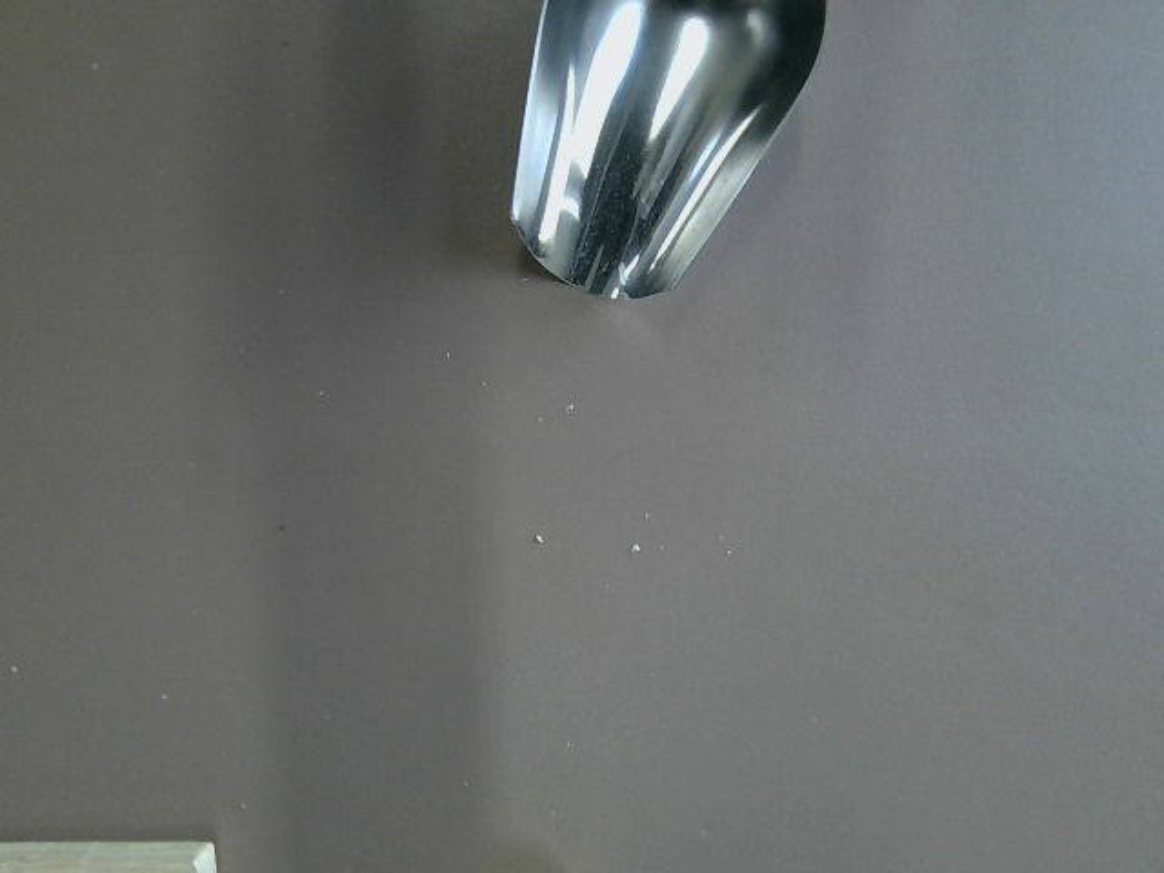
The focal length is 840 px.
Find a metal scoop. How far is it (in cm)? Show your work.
Position in the image: (664, 137)
Endpoints: (522, 116), (762, 156)
Apparent size = √((762 − 522)² + (156 − 116)²) = 243 px
Actual size ≈ 8.9 cm
Depth = focal length × actual size / apparent size = 840 × 8.9 / 243 = 30.8 cm
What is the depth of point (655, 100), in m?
0.308
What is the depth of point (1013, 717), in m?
0.343
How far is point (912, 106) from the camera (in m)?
0.326
